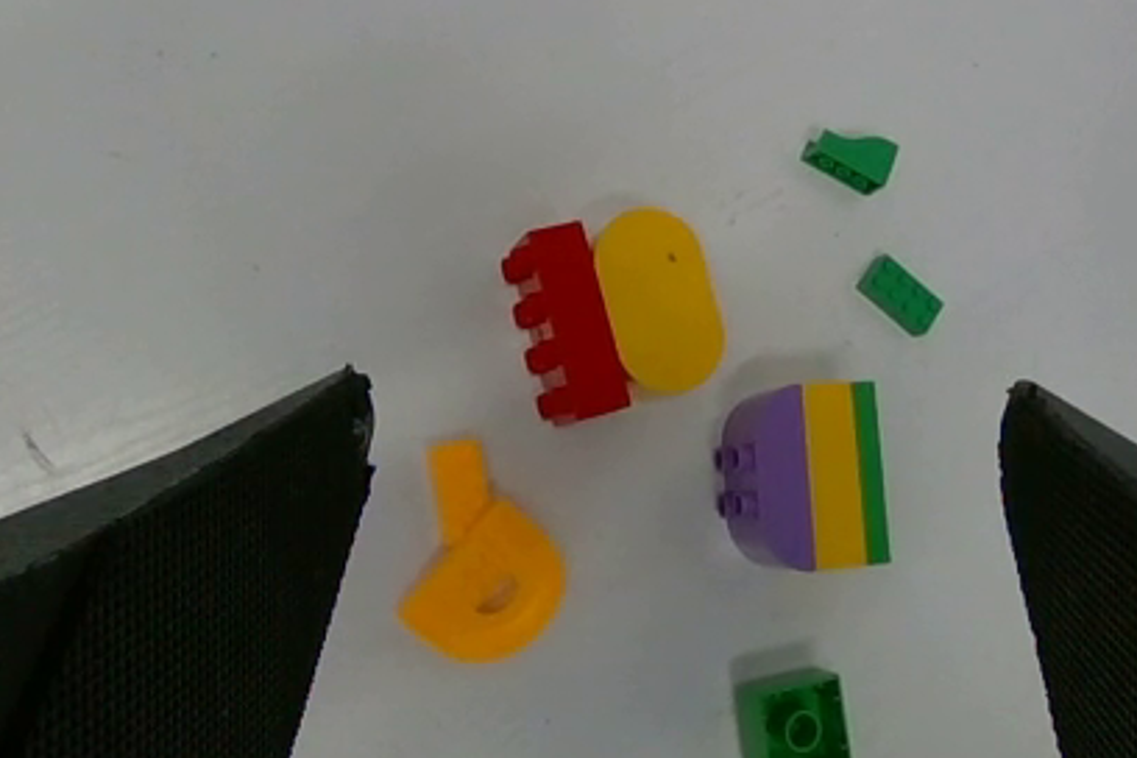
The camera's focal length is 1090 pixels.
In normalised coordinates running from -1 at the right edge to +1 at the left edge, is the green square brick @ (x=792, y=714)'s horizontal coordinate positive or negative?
negative
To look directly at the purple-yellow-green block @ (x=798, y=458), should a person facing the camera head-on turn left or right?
left
